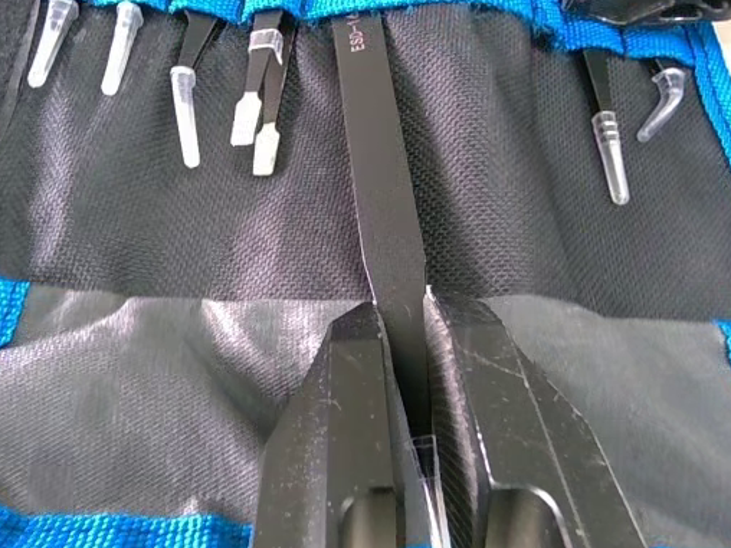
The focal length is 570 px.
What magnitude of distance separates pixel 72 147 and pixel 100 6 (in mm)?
40

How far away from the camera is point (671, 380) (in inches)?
4.40

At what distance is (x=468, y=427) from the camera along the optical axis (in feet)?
0.212

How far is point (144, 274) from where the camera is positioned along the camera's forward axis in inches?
4.35

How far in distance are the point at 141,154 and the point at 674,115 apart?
0.131 metres

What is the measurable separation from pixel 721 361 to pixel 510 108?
0.068 metres

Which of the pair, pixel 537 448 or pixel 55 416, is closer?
pixel 537 448

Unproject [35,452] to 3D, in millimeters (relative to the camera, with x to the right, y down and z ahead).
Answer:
(-54, 29, 91)

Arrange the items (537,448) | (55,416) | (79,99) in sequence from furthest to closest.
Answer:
(79,99), (55,416), (537,448)

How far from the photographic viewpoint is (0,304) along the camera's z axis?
10.4cm

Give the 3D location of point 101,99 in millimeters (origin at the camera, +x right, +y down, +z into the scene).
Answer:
(-59, -39, 124)

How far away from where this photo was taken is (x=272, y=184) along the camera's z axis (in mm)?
119

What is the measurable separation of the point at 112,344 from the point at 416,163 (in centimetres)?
6.8

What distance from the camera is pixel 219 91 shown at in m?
0.128

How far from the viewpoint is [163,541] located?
8.7 cm

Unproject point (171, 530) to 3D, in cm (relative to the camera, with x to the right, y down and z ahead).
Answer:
(-3.0, 4.0, 8.8)

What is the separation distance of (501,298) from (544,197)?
0.086 ft

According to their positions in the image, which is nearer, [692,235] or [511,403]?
[511,403]

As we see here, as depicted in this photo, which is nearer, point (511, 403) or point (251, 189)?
point (511, 403)

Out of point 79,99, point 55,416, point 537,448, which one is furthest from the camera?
point 79,99

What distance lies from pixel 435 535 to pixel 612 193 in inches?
3.44

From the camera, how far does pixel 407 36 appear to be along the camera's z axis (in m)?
0.125

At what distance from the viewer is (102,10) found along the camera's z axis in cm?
13.3
